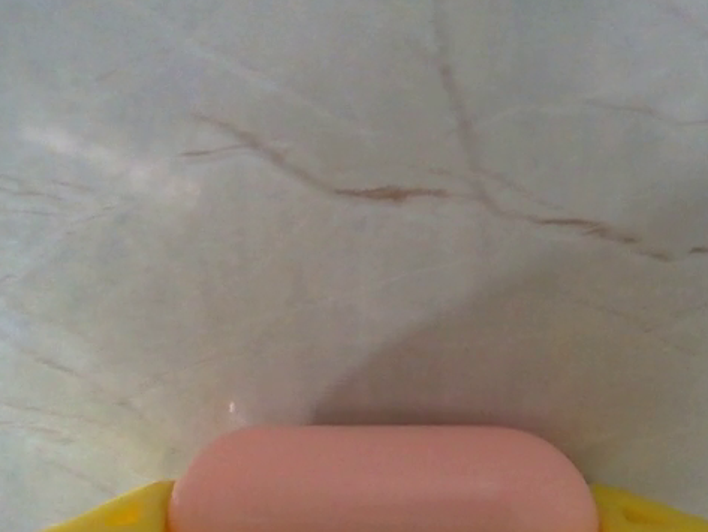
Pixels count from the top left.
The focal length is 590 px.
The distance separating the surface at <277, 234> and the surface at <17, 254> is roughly 38mm.
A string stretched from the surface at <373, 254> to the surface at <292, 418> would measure 33mm.
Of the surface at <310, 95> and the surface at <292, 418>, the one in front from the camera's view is the surface at <310, 95>.
